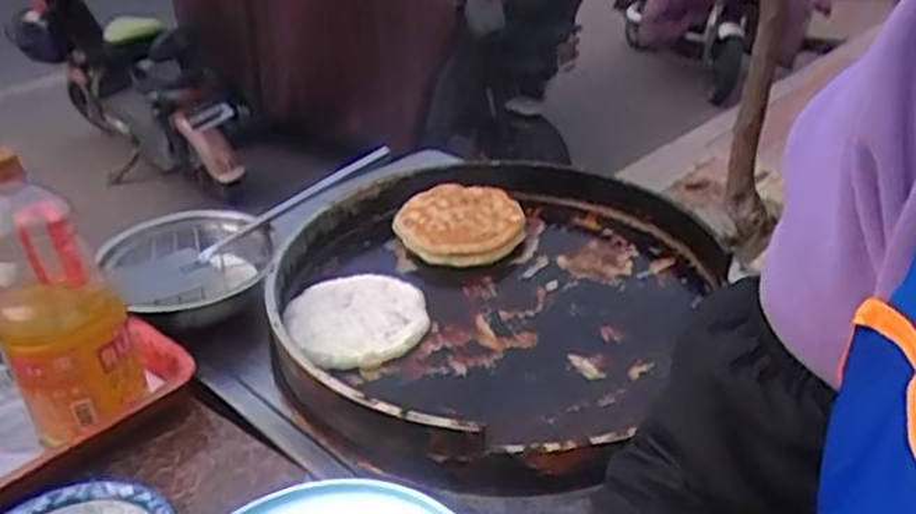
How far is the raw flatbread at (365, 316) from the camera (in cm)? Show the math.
Endpoints: (287, 332), (427, 311)
True size ≈ 16.4 cm
Size in the image = √((427 − 287)² + (332 − 311)²) = 142 px
Focal length ≈ 820 px
Depth = focal length × true size / size in the image = 820 × 16.4 / 142 = 94.7 cm
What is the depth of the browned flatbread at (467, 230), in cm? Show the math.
Endpoints: (392, 219), (525, 231)
True size ≈ 18.0 cm
Size in the image = √((525 − 392)² + (231 − 219)²) = 134 px
Depth = focal length × true size / size in the image = 820 × 18.0 / 134 = 110.1 cm
